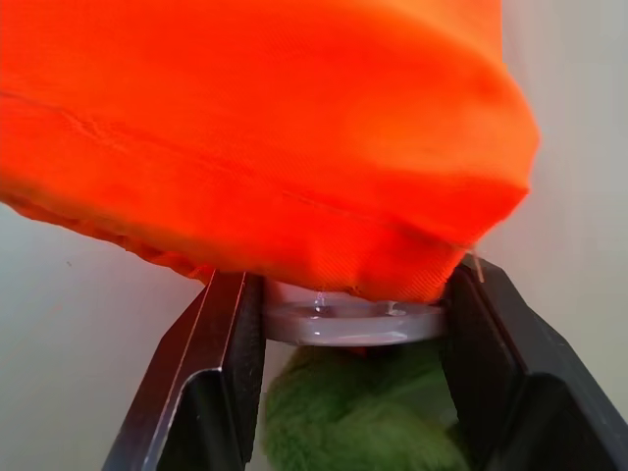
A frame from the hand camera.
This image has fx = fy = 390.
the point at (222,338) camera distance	0.061m
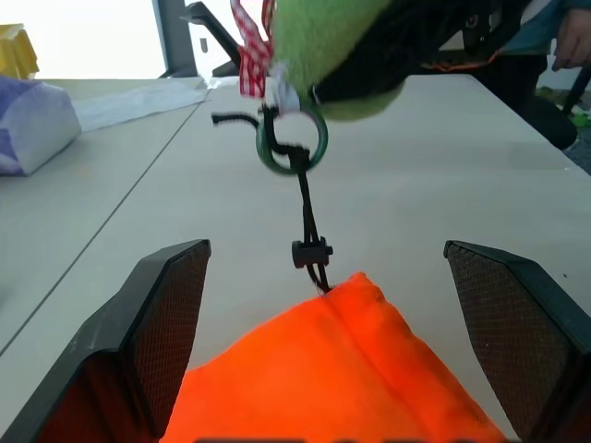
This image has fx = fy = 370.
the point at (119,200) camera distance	0.300m
